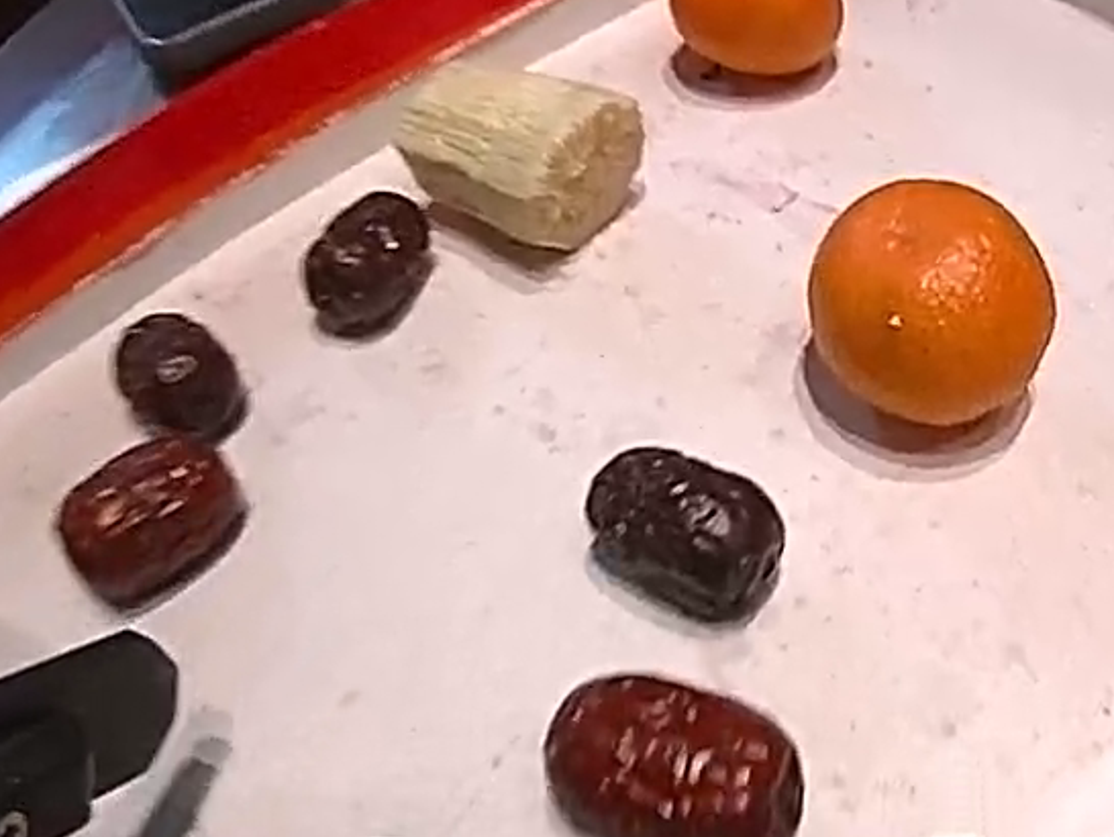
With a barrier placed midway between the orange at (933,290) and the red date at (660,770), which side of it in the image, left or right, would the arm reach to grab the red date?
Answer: Left.
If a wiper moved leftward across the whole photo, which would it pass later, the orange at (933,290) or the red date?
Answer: The red date.
